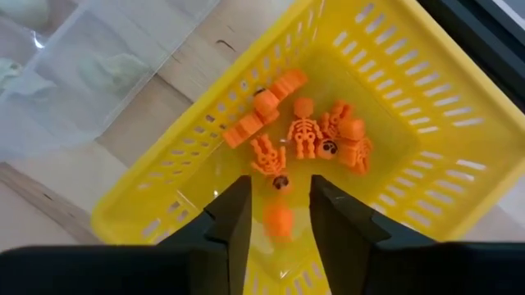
How far from the camera would you say the yellow bin at [426, 123] is? In centimetres, please. Just the number.

14.6

Find the distance between the orange trinket at [279, 220] and the camera. In centimetres, please. Just the number.

15.4

Follow the gripper's pointing line: does it get within 5 cm of the yellow bin at [426, 123]?

Nope

does the gripper's pointing line pass within 2 cm of the orange trinket at [279, 220]

Nope

